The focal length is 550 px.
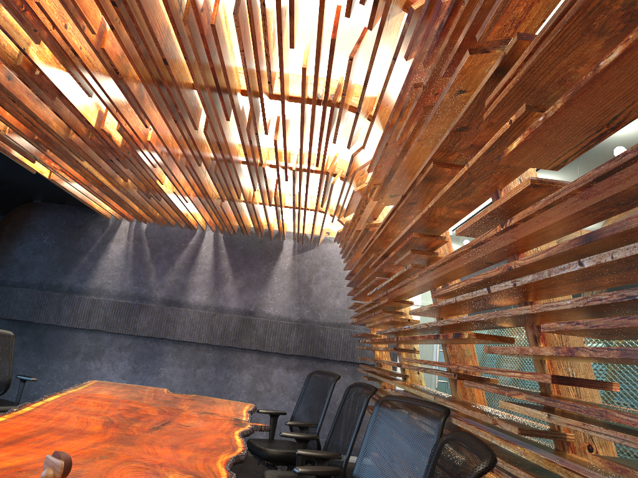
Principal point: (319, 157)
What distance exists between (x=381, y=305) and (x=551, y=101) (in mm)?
3195

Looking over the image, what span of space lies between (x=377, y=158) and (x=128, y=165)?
2.75 metres

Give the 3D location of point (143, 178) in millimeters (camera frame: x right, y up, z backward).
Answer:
(-1911, -231, -5955)

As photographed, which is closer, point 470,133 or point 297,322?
point 470,133

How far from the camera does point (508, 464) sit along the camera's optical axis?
80.9 inches

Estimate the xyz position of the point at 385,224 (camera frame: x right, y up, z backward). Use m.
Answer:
(0.48, -0.49, -3.90)

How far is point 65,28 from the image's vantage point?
10.2ft

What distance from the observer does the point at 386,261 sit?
398cm

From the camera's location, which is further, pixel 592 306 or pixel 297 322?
pixel 297 322

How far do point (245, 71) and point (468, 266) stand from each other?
5.45 feet

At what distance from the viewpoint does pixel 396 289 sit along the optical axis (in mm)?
3830

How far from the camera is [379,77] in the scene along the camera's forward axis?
10.7 ft

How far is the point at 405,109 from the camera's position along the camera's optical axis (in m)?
2.96

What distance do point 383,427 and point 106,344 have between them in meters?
6.07

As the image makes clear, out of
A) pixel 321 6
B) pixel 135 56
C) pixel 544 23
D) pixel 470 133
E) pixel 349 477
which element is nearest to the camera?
pixel 470 133

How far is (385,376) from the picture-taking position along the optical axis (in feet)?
17.8

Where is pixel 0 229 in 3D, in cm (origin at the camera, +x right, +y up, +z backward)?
(-489, -112, -839)

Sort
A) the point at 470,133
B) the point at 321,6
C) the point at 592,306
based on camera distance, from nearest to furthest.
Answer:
the point at 592,306 < the point at 470,133 < the point at 321,6

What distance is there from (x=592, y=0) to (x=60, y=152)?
515cm

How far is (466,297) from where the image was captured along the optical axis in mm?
2327

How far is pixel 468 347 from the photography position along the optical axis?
338cm

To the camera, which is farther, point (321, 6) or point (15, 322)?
point (15, 322)

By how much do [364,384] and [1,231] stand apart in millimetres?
6842
